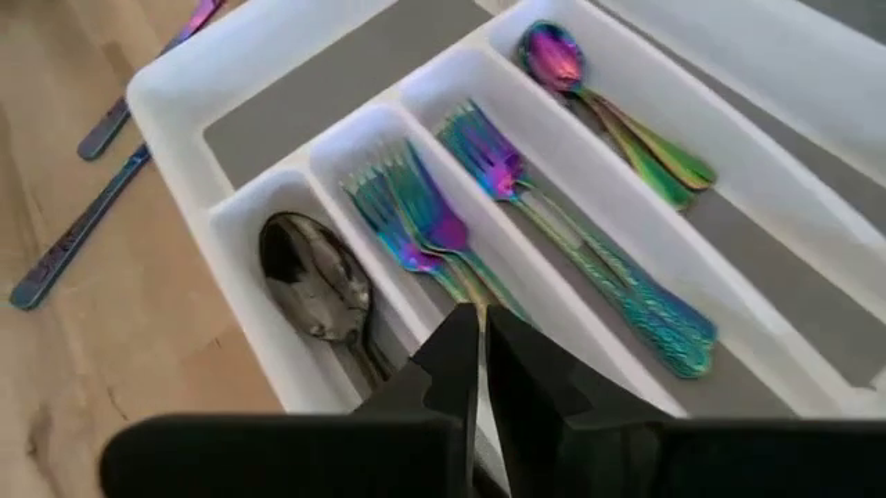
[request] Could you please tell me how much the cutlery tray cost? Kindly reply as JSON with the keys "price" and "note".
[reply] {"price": null, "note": "The price can't be told from the photo."}
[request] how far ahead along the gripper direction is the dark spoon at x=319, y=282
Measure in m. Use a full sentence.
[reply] Along the tool axis, the dark spoon at x=319, y=282 sits beyond the tool tip by 0.100 m.
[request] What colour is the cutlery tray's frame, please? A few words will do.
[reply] White
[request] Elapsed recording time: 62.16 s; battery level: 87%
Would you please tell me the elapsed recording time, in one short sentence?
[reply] The elapsed recording time is 62.16 s.
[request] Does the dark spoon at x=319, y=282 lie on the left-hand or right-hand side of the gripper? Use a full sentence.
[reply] Aligning the TCP with the dark spoon at x=319, y=282 requires a shift to the left.
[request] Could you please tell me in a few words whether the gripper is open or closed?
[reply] Closed, or very nearly so
